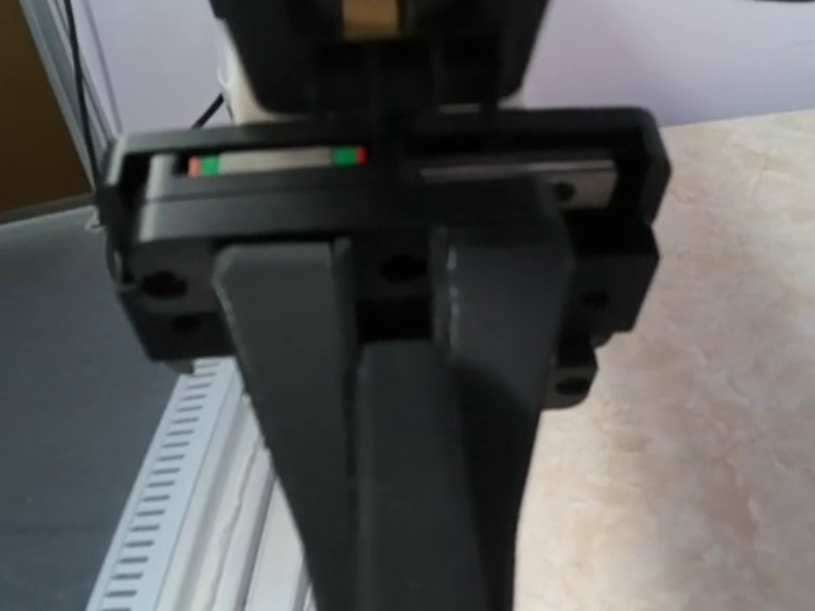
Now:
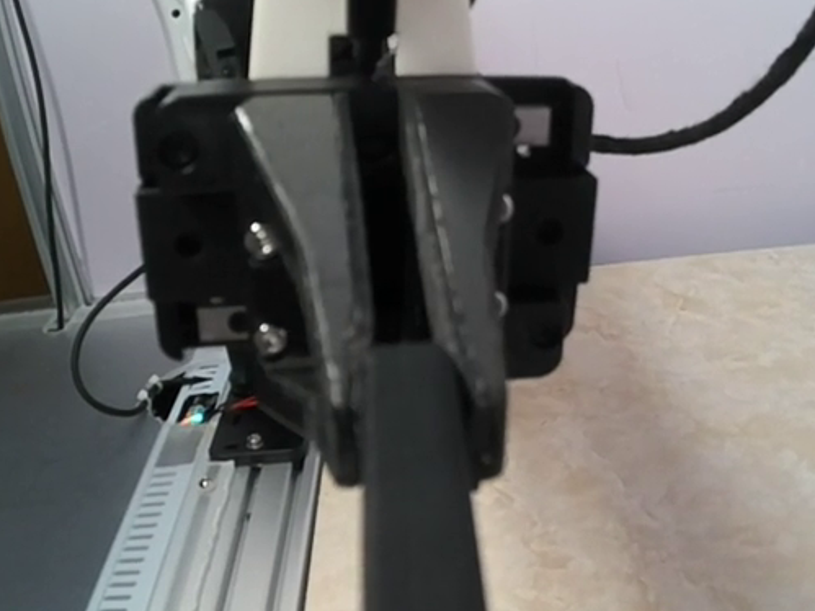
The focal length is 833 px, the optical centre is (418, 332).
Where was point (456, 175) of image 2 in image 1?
moved
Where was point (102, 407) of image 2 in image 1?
hidden
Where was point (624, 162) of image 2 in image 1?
[695, 14]
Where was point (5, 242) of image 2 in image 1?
[54, 148]
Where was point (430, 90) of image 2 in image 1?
moved
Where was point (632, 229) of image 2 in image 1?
[707, 81]
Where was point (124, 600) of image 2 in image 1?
[163, 500]
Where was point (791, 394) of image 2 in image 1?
out of view
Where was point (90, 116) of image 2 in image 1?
out of view
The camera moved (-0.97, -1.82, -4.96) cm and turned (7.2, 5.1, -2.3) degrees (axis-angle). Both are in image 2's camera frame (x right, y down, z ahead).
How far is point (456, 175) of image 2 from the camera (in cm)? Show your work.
In image 1: it moved, so can't triangulate
Depth by eye ~ 13.7 cm
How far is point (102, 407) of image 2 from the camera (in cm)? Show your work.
In image 1: hidden, so can't triangulate
Depth by eye ~ 62.5 cm
